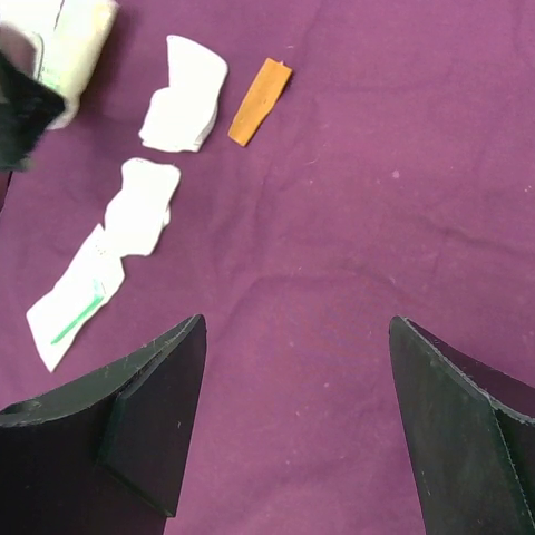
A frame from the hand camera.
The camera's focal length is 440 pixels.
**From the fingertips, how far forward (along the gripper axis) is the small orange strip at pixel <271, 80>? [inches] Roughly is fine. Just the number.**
8

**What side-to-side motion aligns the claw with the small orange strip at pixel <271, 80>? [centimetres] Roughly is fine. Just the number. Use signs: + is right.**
-2

